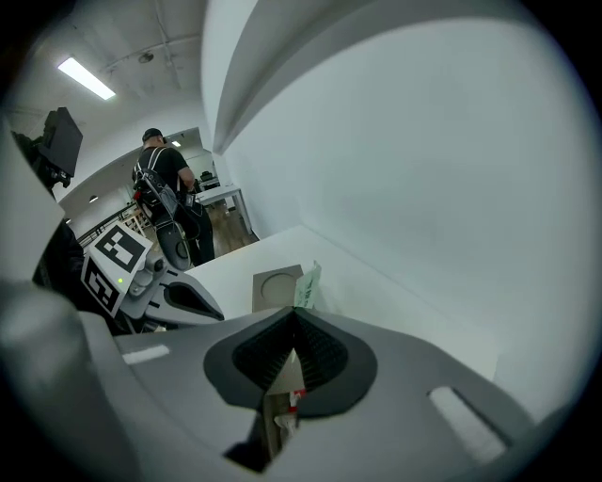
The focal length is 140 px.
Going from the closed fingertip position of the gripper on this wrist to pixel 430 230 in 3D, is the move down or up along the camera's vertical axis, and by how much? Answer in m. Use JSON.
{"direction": "up", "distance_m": 0.066}

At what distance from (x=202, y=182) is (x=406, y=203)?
17.668ft

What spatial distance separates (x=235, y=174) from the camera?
181.9 cm

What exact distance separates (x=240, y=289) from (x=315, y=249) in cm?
28.0

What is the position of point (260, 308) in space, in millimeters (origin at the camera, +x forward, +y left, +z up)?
(252, 74, -138)

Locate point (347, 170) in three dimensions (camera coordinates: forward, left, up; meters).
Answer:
(0.354, -0.133, 0.179)

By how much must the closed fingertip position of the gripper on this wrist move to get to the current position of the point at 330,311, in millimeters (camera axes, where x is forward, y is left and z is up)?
(193, -80, -117)

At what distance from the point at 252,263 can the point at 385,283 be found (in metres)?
0.41

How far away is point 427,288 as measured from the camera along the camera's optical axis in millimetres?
254

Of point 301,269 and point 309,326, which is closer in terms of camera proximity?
point 309,326

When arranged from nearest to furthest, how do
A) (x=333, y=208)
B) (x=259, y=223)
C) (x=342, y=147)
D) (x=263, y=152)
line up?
(x=342, y=147)
(x=333, y=208)
(x=263, y=152)
(x=259, y=223)

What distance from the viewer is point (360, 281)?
14.07 inches

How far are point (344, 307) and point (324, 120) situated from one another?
1.652ft

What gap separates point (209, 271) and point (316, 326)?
506 mm

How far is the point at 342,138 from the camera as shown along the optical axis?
12.63 inches

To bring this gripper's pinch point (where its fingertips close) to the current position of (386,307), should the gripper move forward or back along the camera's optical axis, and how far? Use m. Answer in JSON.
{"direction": "forward", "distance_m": 0.173}

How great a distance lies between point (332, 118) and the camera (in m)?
0.32

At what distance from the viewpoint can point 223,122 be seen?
3.715 feet

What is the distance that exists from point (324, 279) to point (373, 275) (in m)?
0.14

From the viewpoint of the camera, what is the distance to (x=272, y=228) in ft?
3.84

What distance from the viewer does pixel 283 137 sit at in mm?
554

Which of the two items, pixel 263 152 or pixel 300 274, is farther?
pixel 263 152

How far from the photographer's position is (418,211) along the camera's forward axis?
0.774ft

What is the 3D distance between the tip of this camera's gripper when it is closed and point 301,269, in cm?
22.5

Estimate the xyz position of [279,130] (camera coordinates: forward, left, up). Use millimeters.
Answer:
(555, 85, 485)

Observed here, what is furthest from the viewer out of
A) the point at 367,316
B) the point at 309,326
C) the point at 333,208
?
the point at 333,208
